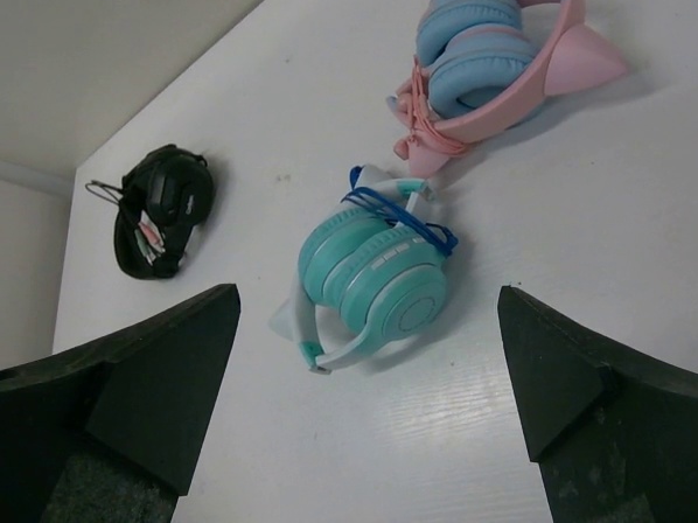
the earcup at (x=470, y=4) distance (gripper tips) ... 10.8 inches.
